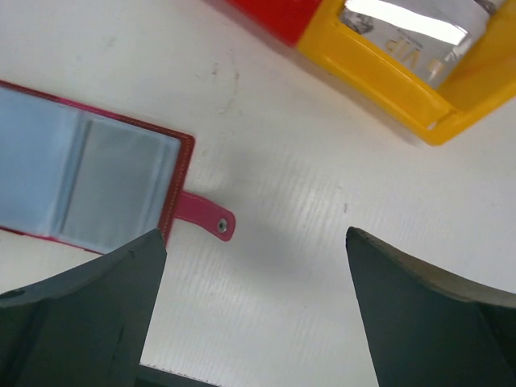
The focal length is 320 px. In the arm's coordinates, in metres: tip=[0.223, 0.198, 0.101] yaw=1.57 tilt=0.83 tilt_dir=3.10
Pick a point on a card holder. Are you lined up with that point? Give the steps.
Card holder: at (92, 177)
Spot straight below the gripper: (252, 214)
Error right in the picture ≈ -0.114 m
Error up in the picture ≈ 0.029 m
Picture right, in the arm's axes = (cos(yaw), sin(yaw)) = (cos(1.57), sin(1.57)) = (0.001, 1.000)
Picture up, in the arm's axes = (-sin(yaw), cos(yaw)) = (-1.000, 0.001)
Move = error right · picture right + error up · picture up = -0.114 · (0.001, 1.000) + 0.029 · (-1.000, 0.001) = (-0.029, -0.114) m
Target = tip + move = (0.223, 0.198) + (-0.029, -0.114) = (0.194, 0.084) m
Distance to move = √((-0.029)² + (-0.114)²) = 0.118 m
Lined up (within 0.02 m)? 0.118 ≥ 0.02, so no
